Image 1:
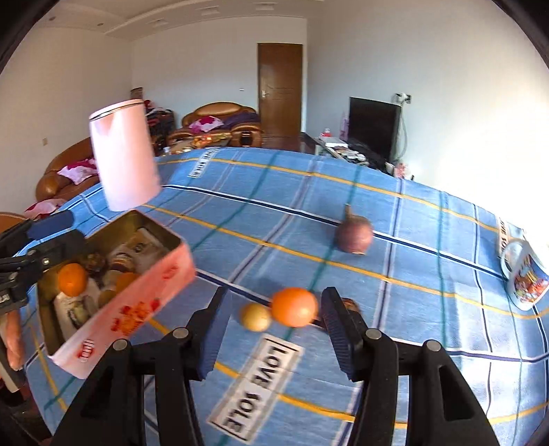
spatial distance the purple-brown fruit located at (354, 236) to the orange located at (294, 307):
118 mm
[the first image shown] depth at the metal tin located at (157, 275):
176 mm
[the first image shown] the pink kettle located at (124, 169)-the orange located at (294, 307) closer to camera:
The orange
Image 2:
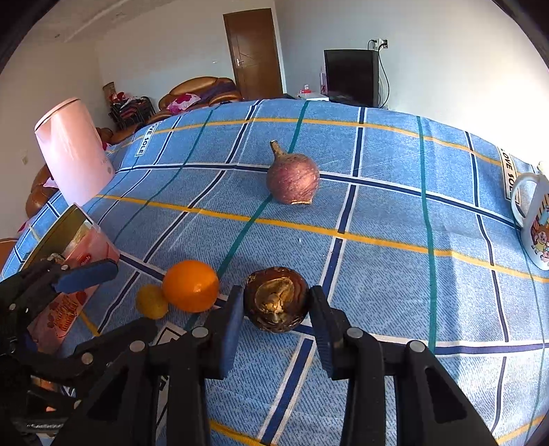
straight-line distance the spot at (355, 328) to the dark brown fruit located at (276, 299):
42 mm
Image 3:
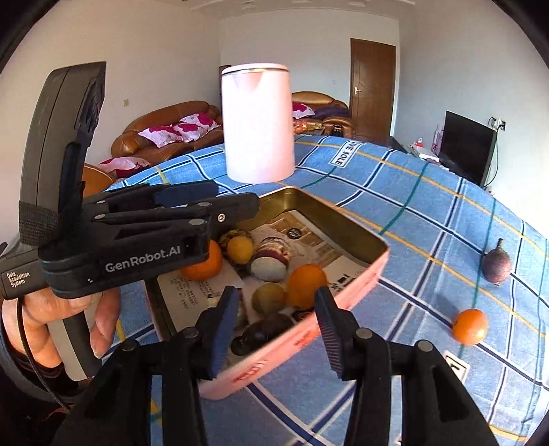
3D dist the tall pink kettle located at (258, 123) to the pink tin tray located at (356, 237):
241 mm
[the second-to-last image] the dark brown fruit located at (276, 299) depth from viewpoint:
101 mm
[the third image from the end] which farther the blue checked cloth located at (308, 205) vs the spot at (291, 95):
The spot at (291, 95)
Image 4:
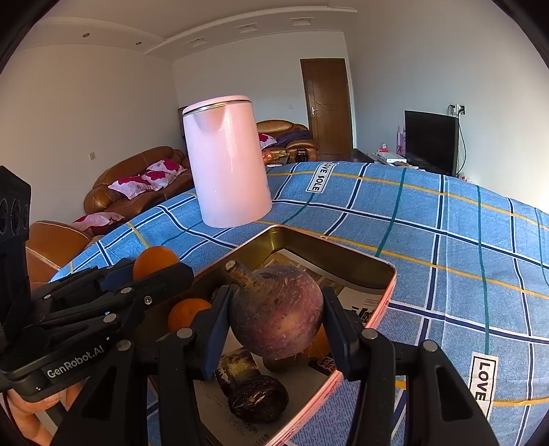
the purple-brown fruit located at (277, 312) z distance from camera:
84 mm
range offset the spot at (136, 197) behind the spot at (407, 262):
1610 mm
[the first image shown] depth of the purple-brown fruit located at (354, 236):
238 mm
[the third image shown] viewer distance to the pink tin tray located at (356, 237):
209 mm
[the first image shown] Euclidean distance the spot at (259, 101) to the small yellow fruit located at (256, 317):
4408 mm
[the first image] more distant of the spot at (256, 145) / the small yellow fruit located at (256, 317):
The spot at (256, 145)
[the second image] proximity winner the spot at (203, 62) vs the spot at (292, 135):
The spot at (292, 135)
